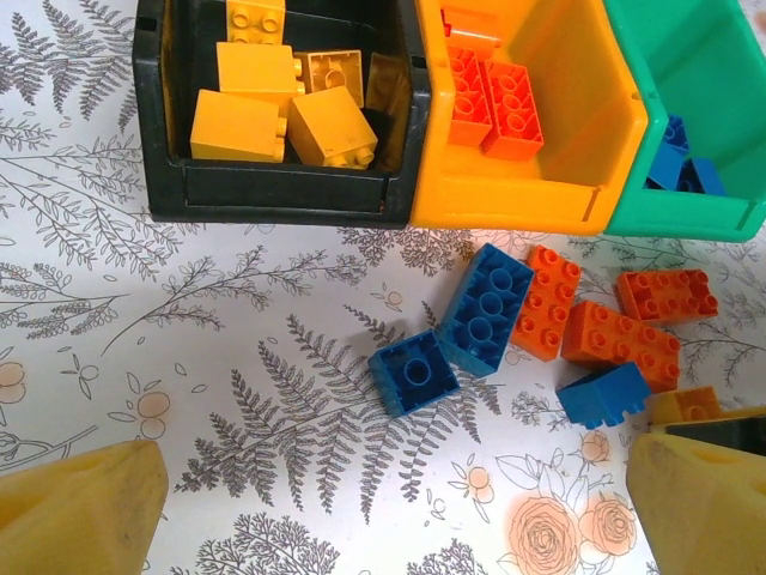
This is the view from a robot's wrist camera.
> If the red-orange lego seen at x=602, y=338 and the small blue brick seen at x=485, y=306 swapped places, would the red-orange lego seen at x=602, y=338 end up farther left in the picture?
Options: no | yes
yes
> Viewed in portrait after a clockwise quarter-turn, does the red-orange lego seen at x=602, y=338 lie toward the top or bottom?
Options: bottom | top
bottom
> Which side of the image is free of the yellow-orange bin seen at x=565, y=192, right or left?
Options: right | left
left
